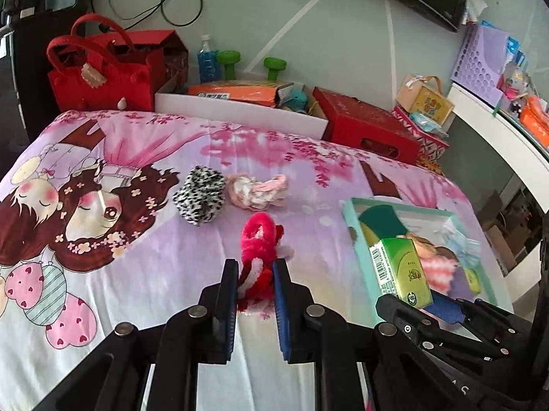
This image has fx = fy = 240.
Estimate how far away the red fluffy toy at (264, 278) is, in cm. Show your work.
True size ≈ 5.6 cm
Endpoints: (263, 313), (268, 214)
Size in pixels = √((268 - 263)² + (313 - 214)²) = 99 px
Distance = focal length × true size / size in pixels = 240 × 5.6 / 99 = 13.6 cm
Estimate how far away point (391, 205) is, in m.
0.355
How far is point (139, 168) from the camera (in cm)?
33.5
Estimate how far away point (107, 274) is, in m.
0.212
